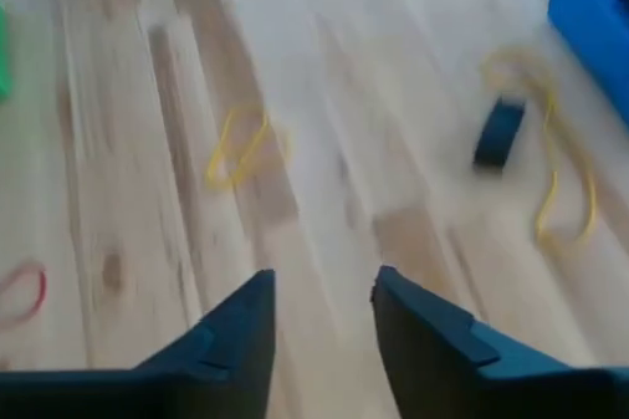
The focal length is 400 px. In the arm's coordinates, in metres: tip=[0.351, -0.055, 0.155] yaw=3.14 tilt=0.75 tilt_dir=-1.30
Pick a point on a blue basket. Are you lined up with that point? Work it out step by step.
Blue basket: pixel (619, 52)
Going straight down, the gripper lands at: (370, 331)
Error right in the image ≈ 0.156 m
Error up in the image ≈ 0.149 m
Image right, in the arm's axes = (cos(yaw), sin(yaw)) = (cos(3.14), sin(3.14)) = (-1.000, 0.002)
Image up, in the arm's axes = (-sin(yaw), cos(yaw)) = (-0.002, -1.000)
Move = error right × image right + error up × image up = 0.156 × (-1.000, 0.002) + 0.149 × (-0.002, -1.000) = (-0.156, -0.149) m
Goal = tip + move = (0.351, -0.055) + (-0.156, -0.149) = (0.195, -0.204) m
Length of the move = √((-0.156)² + (-0.149)²) = 0.216 m
Lined up (within 0.02 m)? 0.216 ≥ 0.02, so no
